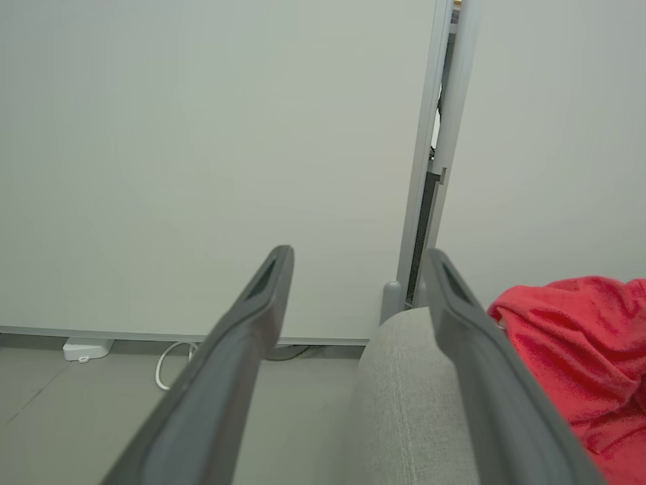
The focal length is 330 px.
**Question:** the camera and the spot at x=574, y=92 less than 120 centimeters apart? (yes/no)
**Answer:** Yes

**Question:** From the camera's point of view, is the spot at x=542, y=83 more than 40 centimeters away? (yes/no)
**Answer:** Yes

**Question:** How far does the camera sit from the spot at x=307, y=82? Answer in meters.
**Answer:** 0.574

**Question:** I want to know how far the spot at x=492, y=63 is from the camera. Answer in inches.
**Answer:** 21.3

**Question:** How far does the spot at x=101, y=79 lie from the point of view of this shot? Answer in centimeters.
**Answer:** 58.9

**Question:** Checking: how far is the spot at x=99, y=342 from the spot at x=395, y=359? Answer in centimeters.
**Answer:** 76.8

